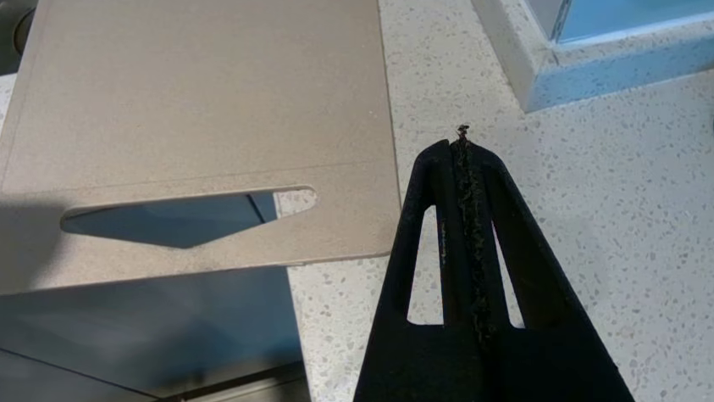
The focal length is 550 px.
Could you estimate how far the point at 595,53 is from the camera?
1.055 ft

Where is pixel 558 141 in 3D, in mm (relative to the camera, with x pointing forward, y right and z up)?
(343, 131, 38)

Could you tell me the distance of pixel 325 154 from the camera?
1.138 ft

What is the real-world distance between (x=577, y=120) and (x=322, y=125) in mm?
168

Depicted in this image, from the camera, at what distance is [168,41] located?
15.74 inches

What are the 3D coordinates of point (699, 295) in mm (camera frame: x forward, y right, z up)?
(292, 192, -53)

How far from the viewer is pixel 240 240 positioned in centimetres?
32.5

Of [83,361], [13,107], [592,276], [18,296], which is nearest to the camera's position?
[592,276]

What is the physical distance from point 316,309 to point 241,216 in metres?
0.09

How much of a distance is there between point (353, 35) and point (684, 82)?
0.24 meters

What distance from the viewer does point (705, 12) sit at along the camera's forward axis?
1.070 feet

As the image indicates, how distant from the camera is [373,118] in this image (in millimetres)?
357

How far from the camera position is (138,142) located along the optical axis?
36.3cm

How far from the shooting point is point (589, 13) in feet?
0.99

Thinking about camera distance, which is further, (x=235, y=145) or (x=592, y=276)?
(x=235, y=145)

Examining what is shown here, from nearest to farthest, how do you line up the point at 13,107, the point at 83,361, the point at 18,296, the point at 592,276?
the point at 592,276 → the point at 18,296 → the point at 13,107 → the point at 83,361

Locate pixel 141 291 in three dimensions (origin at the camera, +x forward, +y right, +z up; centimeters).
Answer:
(55.9, -21.0, -8.8)

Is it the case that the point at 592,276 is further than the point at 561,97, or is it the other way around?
the point at 561,97

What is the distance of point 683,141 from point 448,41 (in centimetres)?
17.3

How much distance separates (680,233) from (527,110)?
12.0 centimetres

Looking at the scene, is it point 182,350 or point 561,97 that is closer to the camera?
point 561,97

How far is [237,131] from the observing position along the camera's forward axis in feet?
1.18
